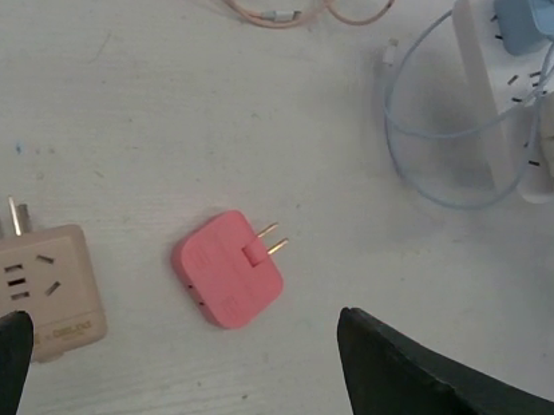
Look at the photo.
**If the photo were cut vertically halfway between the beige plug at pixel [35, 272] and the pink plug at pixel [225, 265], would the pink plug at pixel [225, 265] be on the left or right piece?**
Right

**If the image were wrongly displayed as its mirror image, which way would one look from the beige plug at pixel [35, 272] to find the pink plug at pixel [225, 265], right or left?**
Left

